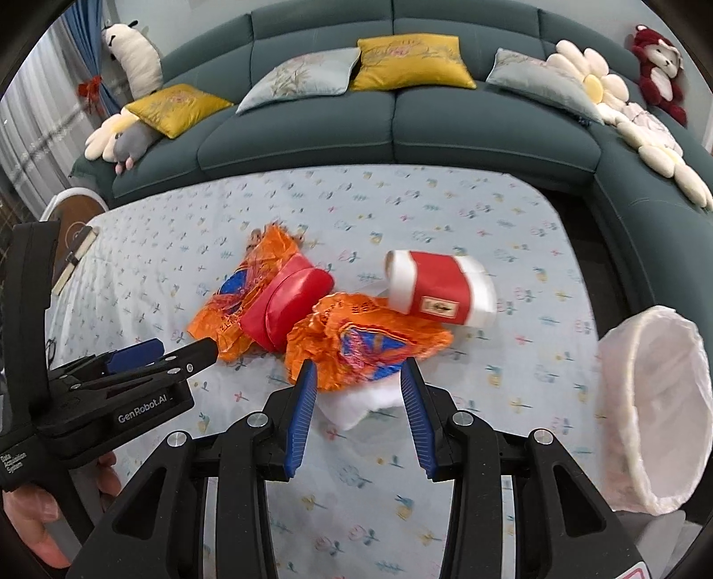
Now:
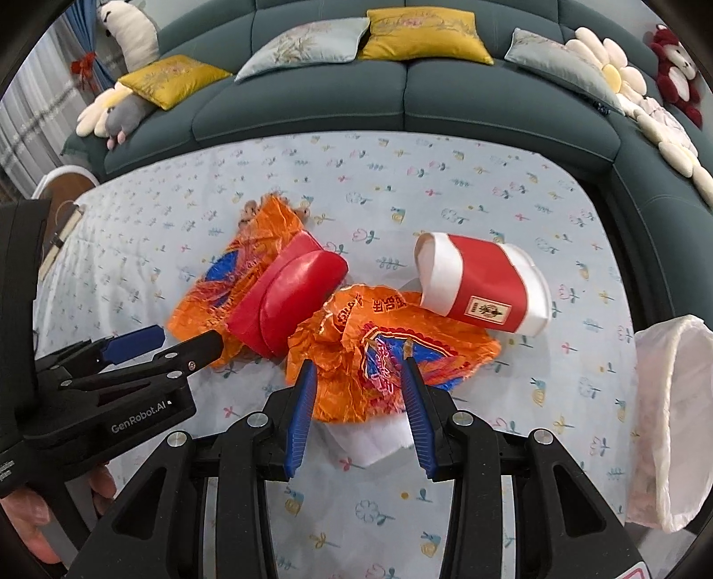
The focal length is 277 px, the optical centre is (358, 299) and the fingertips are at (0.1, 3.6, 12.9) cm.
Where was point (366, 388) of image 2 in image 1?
[342, 364]
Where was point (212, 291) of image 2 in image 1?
[226, 302]
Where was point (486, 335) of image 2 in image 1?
[441, 328]
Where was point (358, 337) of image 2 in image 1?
[337, 328]
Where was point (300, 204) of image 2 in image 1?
[296, 231]
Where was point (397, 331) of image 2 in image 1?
[370, 327]
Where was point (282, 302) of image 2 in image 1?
[282, 308]
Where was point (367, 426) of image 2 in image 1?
[344, 394]
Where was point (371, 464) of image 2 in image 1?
[350, 430]
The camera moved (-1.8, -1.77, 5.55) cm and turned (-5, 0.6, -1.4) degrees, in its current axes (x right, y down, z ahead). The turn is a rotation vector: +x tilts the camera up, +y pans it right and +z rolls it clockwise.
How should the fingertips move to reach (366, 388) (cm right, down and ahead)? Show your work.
Same point in image 1: (342, 364)
Lens distortion: small
Corrected for the turn = (342, 364) rotated by (5, -0.6, 1.4) degrees = (338, 339)
Parallax in y = 339 - 388 = -49 px
Pixels from centre = 339 - 299 = 40 px
Depth = (focal length × move down - pixels from centre × move ahead) / parallax = (277 × (-1.77) - 40 × 5.55) / (-49) = (-490.29 - 222) / (-49) = -712.29 / (-49) = 14.5 cm
Right of the camera ≈ 0.5 cm
Down from the camera ≈ 4.8 cm
From the fingertips = (right, down, depth) - fingertips = (0.5, 4.8, 14.5) - (0.1, 3.6, 12.9) = (0.4, 1.2, 1.6) cm
Between the fingers? maybe
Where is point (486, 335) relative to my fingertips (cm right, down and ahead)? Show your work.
Same point in image 1: (441, 328)
Lens distortion: too large to triangulate
Estimated depth ≈ 16.8 cm
Right of the camera ≈ 8.5 cm
Down from the camera ≈ 2.3 cm
From the fingertips = (right, down, depth) - fingertips = (8.5, 2.3, 16.8) - (0.1, 3.6, 12.9) = (8.4, -1.3, 3.9) cm
Between the fingers? no
